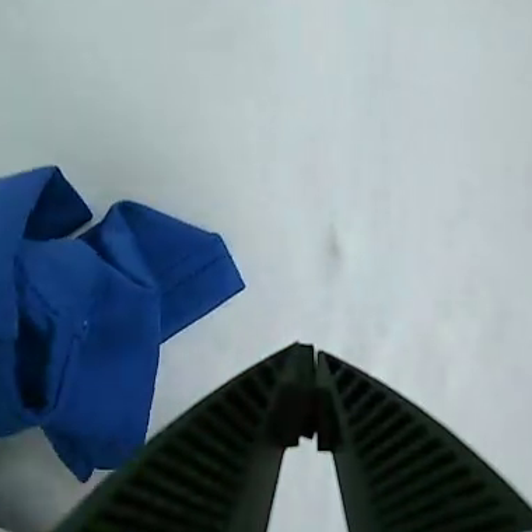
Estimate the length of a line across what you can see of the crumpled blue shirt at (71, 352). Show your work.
True size: about 9.1 cm
Opposite edges: (71, 186), (71, 472)
Size in pixels = 472 - 186 = 286 px
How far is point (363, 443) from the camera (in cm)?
10.1
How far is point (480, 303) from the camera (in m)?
0.208
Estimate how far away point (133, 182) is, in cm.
21.6
